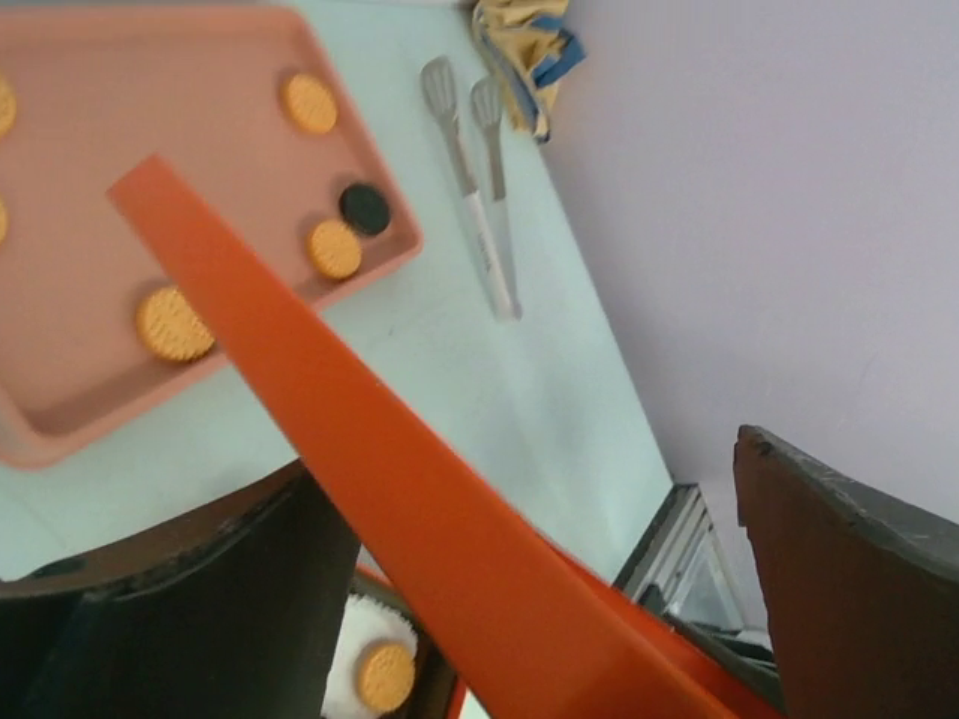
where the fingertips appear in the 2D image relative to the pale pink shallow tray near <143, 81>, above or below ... below
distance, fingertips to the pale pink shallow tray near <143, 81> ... 44.7cm
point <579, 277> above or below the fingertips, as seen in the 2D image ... above
